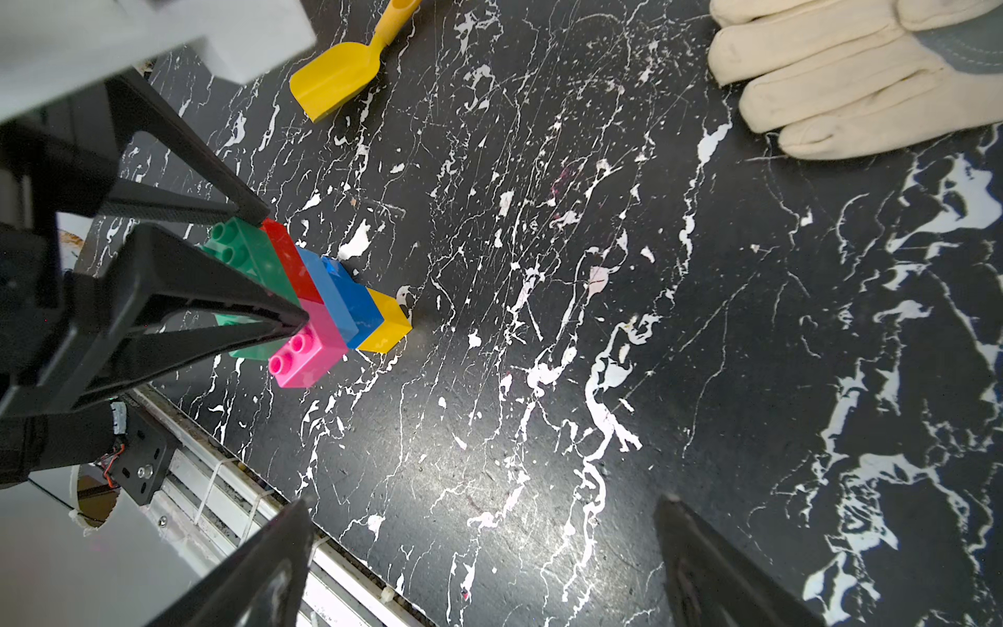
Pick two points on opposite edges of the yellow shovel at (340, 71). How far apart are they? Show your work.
Physical size ≈ 12.4 cm
Edges: (299, 103), (404, 23)
Apparent size = √((404 - 299)² + (103 - 23)²) = 132 px
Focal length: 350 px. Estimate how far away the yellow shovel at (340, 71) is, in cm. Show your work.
Distance = focal length · physical size / apparent size = 350 · 12.4 / 132 = 32.9 cm
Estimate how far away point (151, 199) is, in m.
0.151
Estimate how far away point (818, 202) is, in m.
0.210
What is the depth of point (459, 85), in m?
0.315
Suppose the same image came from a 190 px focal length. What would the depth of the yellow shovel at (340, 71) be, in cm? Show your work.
Distance = focal length · physical size / apparent size = 190 · 12.4 / 132 = 17.8 cm
